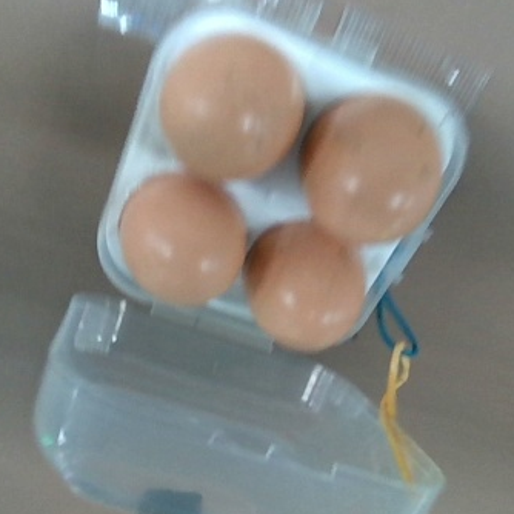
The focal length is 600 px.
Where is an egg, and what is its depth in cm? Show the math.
Pixel: (234, 93)
Endpoints: (160, 106), (303, 106)
Size in the image = 303 − 160 = 143 px
True size ≈ 4.3 cm
Distance = focal length × true size / size in the image = 600 × 4.3 / 143 = 18.0 cm
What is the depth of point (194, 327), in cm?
24.0
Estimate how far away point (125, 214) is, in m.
0.203
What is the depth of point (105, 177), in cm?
22.7
